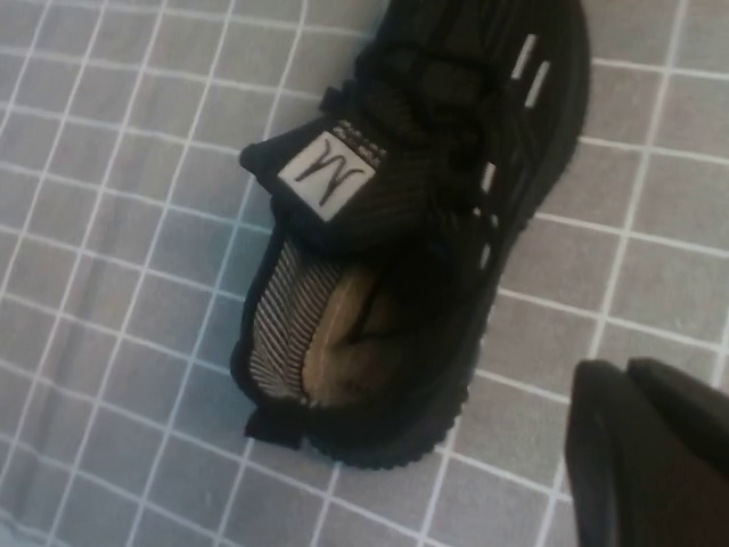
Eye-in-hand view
Prompt: what's the real distance point (50, 300) to point (59, 91)
Give it in m. A rough figure will do. Digits only.
Response: 0.14

Prompt: closest to cam between point (539, 59) and point (57, 145)?
Response: point (539, 59)

Prompt: Is point (59, 91) nearer to the point the photo was taken from than point (498, 80)? Reply YES or NO.
Response: NO

Prompt: Estimate depth: point (137, 137). Give it in m. A rough figure will do. Digits only.
Response: 0.41

